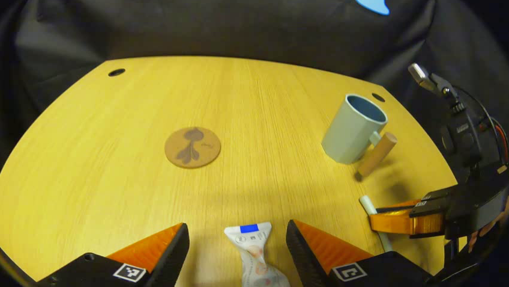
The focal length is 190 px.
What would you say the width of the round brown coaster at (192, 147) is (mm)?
It's about 84mm across.
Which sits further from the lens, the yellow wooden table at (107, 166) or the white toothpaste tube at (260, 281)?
The yellow wooden table lies farther out.
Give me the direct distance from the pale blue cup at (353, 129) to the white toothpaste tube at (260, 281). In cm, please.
I get 24.3cm.
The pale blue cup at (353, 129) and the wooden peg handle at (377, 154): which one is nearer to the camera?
Should be the wooden peg handle.
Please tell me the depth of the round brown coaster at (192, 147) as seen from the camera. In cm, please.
About 27.6cm.
